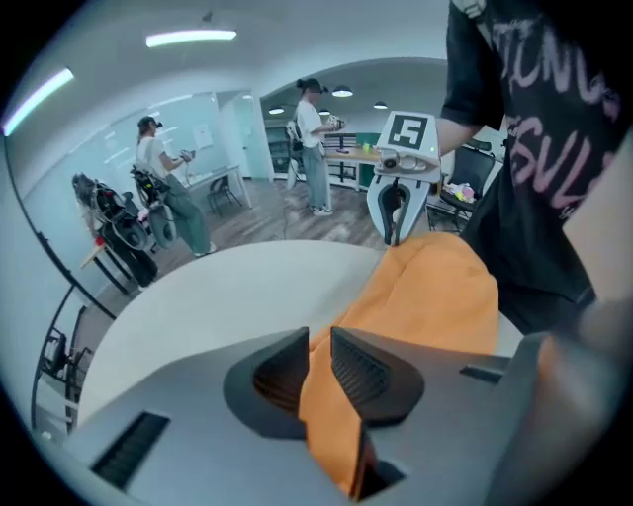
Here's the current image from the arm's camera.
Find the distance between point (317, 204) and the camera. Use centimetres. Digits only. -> 184.0
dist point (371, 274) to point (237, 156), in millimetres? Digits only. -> 4547
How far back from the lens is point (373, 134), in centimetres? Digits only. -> 168.4
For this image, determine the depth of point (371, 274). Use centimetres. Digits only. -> 24.7
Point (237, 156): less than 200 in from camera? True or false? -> true
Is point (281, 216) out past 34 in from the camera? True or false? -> true
